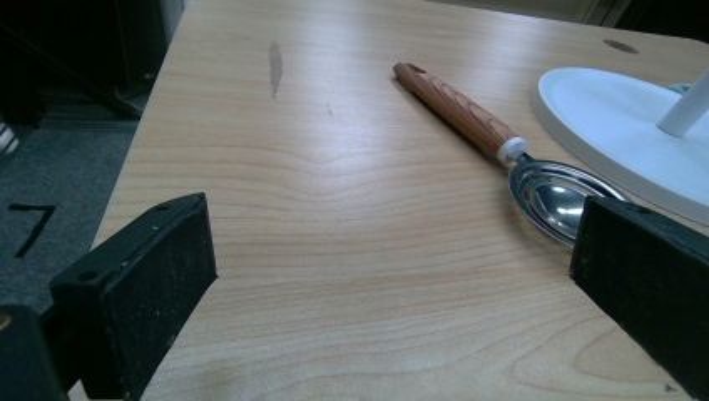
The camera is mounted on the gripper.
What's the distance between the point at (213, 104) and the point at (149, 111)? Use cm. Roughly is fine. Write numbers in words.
Three centimetres
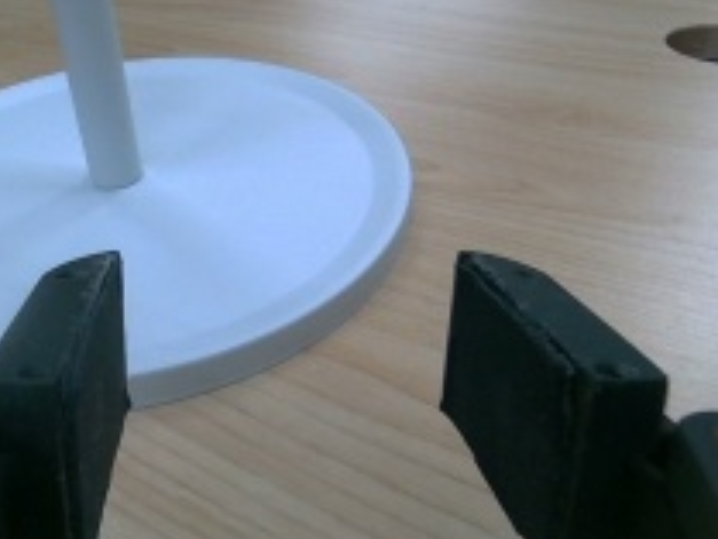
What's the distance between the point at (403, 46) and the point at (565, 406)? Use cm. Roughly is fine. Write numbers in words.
Thirty-three centimetres
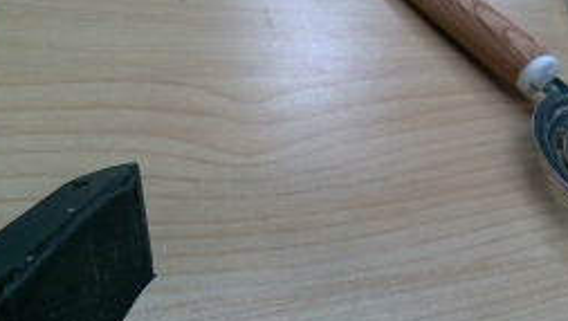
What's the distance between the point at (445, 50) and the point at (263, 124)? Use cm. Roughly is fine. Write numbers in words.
Ten centimetres
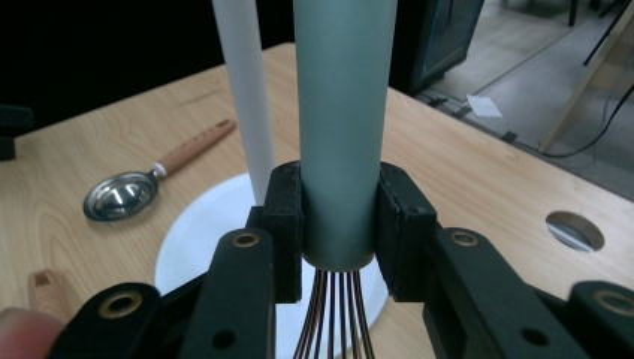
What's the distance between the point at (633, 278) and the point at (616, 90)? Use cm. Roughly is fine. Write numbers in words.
One hundred twenty-two centimetres
